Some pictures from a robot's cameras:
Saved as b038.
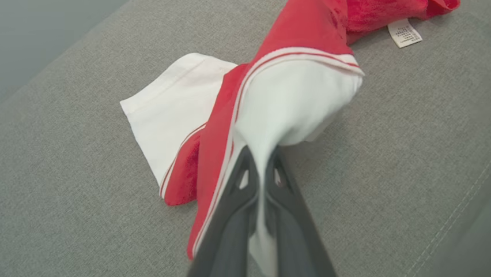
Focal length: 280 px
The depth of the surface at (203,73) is 29 centimeters.
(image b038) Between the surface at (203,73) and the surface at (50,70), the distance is 25 centimeters.
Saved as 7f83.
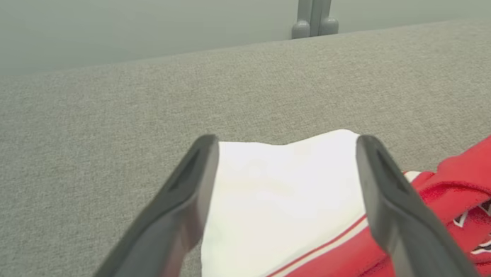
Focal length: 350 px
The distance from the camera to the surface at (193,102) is 32 centimeters.
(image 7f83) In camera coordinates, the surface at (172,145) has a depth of 28 centimeters.
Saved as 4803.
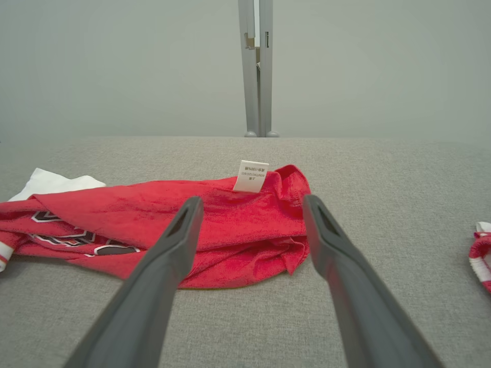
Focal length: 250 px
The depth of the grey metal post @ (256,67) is 66 centimeters.
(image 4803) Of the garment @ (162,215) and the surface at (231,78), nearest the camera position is the garment @ (162,215).
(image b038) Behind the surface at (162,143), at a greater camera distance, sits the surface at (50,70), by 11 centimeters.
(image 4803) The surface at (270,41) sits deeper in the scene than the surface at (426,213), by 33 centimeters.
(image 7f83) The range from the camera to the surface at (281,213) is 22 centimeters.
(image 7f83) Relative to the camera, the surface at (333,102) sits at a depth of 31 centimeters.
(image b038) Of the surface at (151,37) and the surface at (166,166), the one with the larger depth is the surface at (151,37).
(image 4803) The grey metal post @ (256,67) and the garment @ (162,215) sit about 56 centimeters from each other.
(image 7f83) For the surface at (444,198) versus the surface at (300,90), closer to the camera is the surface at (444,198).
